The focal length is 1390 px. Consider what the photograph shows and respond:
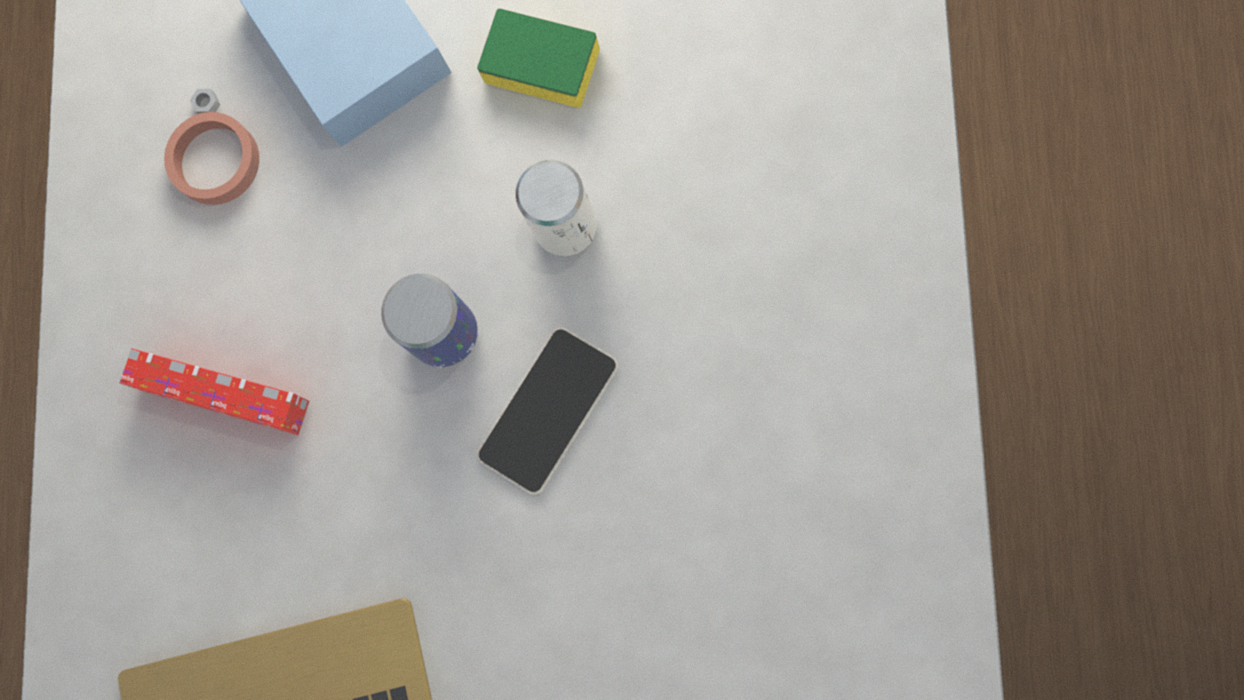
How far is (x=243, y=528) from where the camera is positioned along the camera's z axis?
1.41m

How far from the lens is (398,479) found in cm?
140.7

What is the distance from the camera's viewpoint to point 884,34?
1446 millimetres

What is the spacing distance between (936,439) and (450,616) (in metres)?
0.51

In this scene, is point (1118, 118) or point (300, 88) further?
point (1118, 118)

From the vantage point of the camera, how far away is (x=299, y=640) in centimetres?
137.4

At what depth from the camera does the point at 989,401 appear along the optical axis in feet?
7.25

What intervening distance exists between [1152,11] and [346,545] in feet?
5.44

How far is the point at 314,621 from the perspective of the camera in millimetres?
1378

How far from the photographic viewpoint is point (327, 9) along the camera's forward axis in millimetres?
1438

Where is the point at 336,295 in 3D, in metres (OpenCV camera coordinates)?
(-0.299, -0.057, 1.450)

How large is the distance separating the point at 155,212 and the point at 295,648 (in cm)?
49.0

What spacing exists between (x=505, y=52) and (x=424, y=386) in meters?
0.36

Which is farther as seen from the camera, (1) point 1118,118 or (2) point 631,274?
(1) point 1118,118

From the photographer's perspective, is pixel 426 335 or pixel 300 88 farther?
pixel 300 88

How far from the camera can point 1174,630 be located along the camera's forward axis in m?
2.12

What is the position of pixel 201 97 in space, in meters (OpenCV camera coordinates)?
(-0.455, -0.274, 1.501)
